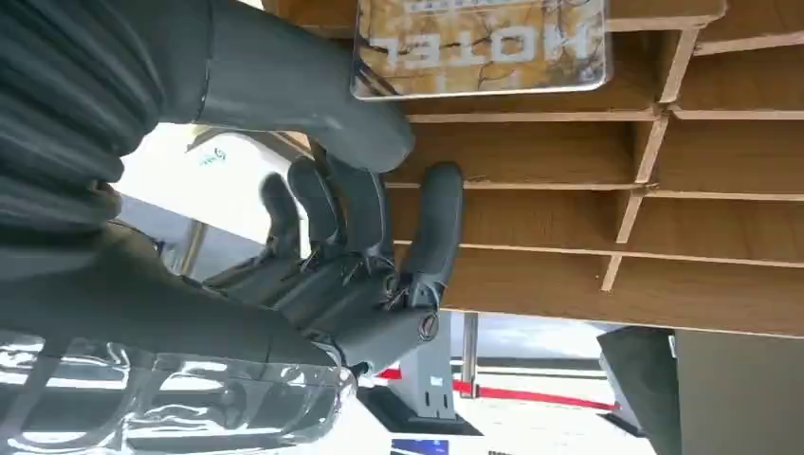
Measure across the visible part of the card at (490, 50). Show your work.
Actual span ≈ 5.8 cm
Edges: (354, 50), (609, 50)
Span in the image = 609 − 354 = 255 px
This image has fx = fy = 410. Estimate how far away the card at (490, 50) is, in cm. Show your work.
Distance = focal length × actual span ÷ span in the image = 410 × 5.8 ÷ 255 = 9.3 cm
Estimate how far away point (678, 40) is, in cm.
9.1
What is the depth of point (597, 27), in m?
0.087
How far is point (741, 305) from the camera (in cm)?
15.0
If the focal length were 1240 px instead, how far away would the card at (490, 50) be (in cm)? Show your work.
Distance = focal length × actual span ÷ span in the image = 1240 × 5.8 ÷ 255 = 28.2 cm
